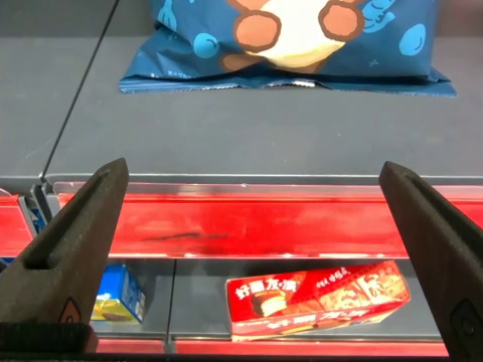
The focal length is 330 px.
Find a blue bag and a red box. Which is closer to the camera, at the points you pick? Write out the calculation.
Blue bag: at (290, 40), depth ≈ 17.8 cm
Red box: at (316, 296), depth ≈ 43.3 cm
Depths: 17.8 < 43.3
Closer: blue bag
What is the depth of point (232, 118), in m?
0.199
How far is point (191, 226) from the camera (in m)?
0.179
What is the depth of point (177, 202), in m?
0.171
